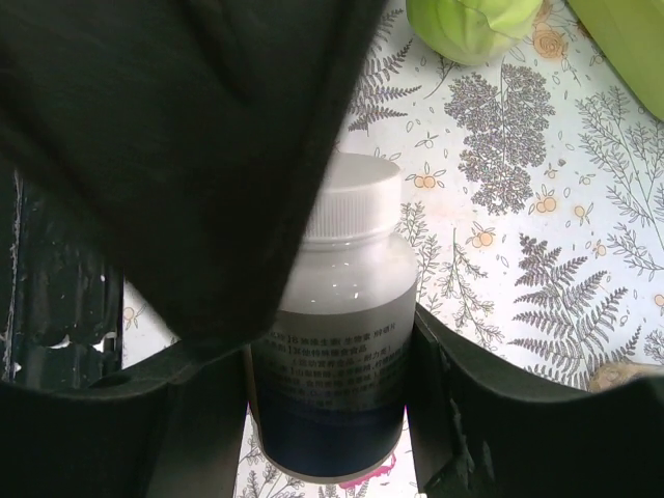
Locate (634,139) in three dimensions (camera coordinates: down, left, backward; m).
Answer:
(-0.093, -0.246, -0.328)

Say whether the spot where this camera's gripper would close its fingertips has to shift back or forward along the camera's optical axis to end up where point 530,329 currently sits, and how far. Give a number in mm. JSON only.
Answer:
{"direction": "forward", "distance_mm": 148}

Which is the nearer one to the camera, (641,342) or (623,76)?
(641,342)

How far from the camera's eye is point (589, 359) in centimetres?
29.5

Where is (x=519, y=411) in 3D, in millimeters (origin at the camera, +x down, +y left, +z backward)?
(21, -25, -54)

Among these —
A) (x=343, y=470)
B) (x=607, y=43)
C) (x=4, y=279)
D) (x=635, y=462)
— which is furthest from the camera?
(x=607, y=43)

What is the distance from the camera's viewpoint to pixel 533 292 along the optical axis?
30.2cm

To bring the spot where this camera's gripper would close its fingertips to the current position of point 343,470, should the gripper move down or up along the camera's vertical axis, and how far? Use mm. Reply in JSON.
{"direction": "down", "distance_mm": 41}

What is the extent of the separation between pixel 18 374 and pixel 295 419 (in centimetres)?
27.4

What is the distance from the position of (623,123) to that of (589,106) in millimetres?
30

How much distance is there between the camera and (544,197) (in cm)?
31.6

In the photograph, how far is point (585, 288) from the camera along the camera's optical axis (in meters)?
0.304

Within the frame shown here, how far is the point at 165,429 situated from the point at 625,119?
40.1 centimetres

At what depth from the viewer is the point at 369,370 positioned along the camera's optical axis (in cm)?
10.0

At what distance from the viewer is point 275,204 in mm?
46

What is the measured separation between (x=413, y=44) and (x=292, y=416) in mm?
325

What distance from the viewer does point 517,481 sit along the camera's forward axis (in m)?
0.060

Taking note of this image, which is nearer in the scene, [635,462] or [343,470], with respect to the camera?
[635,462]

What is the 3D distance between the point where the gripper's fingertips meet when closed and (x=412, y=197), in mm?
185

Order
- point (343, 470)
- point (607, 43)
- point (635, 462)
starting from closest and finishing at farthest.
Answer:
point (635, 462), point (343, 470), point (607, 43)

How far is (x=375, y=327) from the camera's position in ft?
0.315

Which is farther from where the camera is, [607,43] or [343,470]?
[607,43]

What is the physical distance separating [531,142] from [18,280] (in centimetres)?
40.2

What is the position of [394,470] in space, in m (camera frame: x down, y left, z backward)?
(0.148, -0.043, -0.276)

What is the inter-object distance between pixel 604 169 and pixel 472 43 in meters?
0.149

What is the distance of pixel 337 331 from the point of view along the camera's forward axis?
0.094 metres

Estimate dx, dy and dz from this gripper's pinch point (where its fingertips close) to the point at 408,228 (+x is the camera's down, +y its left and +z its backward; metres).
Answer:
(-0.038, -0.058, -0.158)
